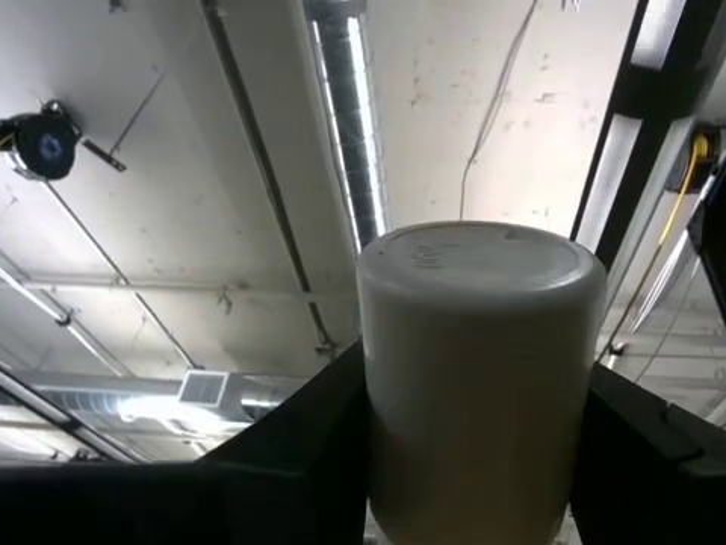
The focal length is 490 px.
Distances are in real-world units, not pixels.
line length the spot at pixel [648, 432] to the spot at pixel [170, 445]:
5.37 m
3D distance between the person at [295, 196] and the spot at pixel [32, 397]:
Not in this picture
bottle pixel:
[480, 377]
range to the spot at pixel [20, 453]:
5.00 m
